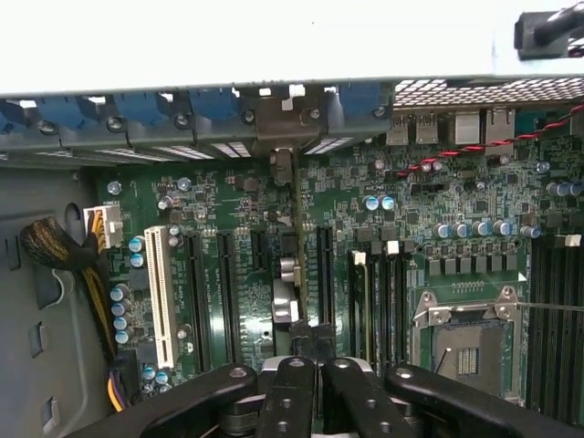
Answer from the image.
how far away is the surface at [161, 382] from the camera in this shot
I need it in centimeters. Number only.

22.6

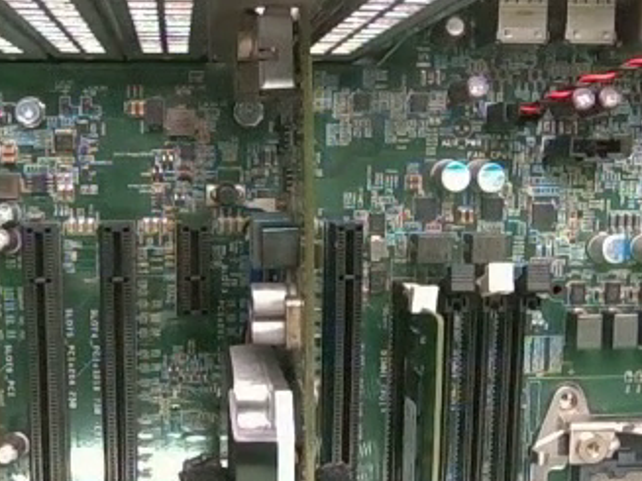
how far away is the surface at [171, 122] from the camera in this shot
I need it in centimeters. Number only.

20.6

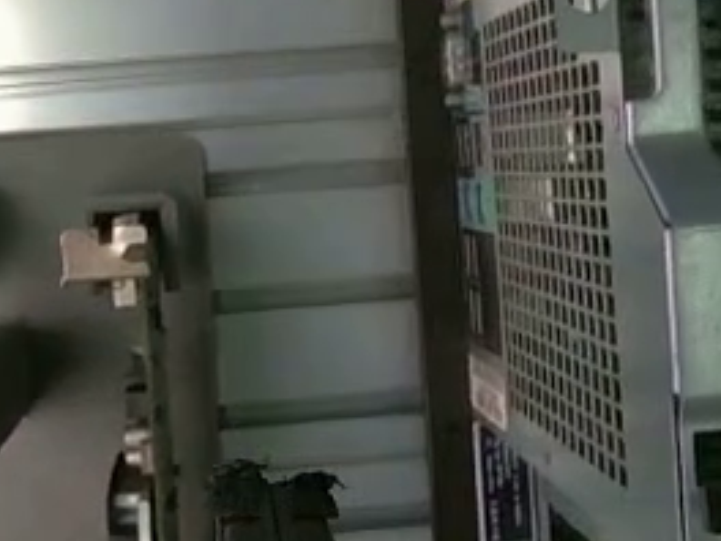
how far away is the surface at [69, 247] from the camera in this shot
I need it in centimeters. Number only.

23.5

